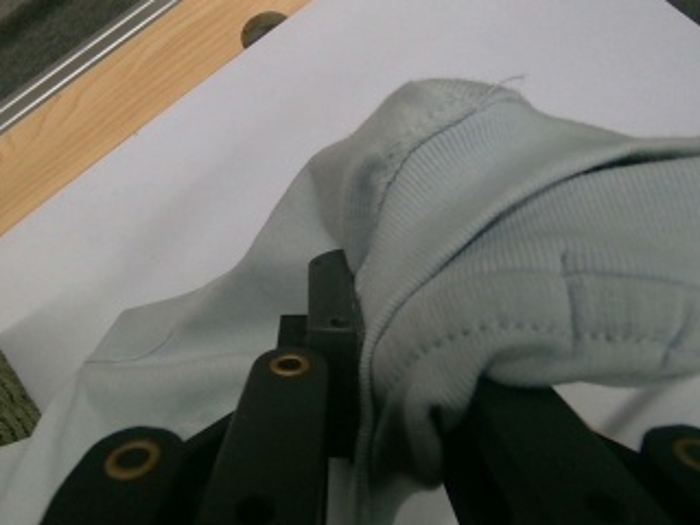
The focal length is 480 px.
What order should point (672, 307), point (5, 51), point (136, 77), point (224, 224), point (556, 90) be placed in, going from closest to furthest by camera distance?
point (672, 307) < point (224, 224) < point (556, 90) < point (136, 77) < point (5, 51)

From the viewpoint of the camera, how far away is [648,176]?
0.077 metres

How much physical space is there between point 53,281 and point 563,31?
44.8 centimetres

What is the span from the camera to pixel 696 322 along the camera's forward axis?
0.073 metres

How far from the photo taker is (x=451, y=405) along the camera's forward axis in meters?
0.071

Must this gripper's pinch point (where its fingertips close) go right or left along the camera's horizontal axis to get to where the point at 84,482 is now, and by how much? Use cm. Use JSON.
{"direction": "left", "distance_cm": 3.2}

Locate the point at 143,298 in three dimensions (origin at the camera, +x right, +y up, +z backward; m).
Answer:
(-0.154, -0.027, -0.342)

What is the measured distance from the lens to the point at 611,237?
2.98 inches

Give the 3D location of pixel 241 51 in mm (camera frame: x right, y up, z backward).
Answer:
(-98, 190, -420)

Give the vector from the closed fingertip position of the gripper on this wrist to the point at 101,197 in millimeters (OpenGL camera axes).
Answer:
(-197, 59, -247)

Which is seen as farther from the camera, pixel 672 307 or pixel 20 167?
pixel 20 167

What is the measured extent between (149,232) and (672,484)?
1.168 feet

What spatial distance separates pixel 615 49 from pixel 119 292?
431 mm

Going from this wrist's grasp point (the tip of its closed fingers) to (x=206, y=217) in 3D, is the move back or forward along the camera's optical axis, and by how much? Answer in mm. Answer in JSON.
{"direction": "forward", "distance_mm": 243}

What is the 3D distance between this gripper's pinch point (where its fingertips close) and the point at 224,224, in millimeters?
264

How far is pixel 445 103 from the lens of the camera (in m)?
0.088

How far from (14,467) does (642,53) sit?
0.528 m

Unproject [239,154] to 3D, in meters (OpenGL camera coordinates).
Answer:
(-0.088, 0.086, -0.370)

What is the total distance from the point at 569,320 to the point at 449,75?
13.98 inches

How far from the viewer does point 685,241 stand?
7.6 cm

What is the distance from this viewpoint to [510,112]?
8.6cm

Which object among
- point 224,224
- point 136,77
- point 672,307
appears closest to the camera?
point 672,307

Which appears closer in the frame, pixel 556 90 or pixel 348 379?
pixel 348 379

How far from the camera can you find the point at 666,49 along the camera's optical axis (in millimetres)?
391

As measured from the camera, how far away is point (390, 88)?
0.383 metres

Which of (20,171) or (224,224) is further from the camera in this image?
(20,171)

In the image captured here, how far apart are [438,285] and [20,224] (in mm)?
392
